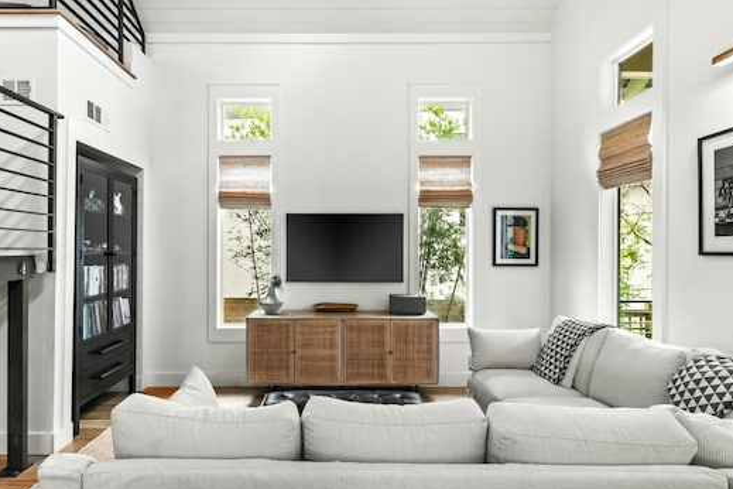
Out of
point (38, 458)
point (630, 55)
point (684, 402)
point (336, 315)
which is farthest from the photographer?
point (336, 315)

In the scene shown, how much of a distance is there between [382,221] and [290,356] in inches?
61.6

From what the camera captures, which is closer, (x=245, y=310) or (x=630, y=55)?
(x=630, y=55)

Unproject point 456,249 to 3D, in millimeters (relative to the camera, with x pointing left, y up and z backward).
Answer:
(-902, -50, -5935)

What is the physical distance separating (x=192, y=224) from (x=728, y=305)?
14.6ft

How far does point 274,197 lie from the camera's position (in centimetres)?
573

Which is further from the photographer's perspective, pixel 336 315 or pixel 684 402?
pixel 336 315

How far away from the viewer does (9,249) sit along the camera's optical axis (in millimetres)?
3369

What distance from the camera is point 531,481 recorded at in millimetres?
1659

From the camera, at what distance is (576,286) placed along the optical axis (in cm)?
522

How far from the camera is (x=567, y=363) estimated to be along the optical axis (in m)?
3.94

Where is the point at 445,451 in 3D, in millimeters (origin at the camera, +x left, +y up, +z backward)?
(-235, -616, -1764)

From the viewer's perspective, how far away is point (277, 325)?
5.25 meters

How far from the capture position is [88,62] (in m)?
4.23

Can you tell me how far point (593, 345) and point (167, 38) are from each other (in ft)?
15.4

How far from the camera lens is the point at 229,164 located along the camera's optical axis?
573cm

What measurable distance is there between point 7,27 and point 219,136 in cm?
224

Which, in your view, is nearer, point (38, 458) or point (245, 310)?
point (38, 458)

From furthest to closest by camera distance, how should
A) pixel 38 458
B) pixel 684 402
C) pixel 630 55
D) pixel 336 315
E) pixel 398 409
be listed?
pixel 336 315
pixel 630 55
pixel 38 458
pixel 684 402
pixel 398 409

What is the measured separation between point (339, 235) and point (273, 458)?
4.02 m

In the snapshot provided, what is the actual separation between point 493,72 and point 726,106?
2846 millimetres

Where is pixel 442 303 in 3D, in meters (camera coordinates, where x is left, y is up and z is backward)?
(-0.76, -0.59, -5.94)

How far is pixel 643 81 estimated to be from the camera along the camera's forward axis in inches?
170
